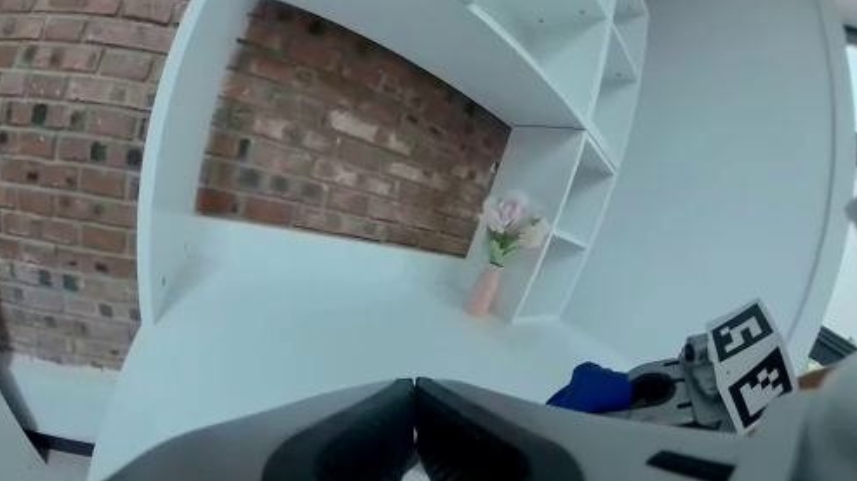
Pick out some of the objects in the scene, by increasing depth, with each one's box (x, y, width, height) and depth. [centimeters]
blue cloth: [548, 363, 83, 50]; 20.8 cm
white flower bouquet: [482, 191, 67, 76]; 48.3 cm
pink flower: [483, 191, 45, 43]; 48.4 cm
pink vase: [466, 264, 36, 52]; 59.7 cm

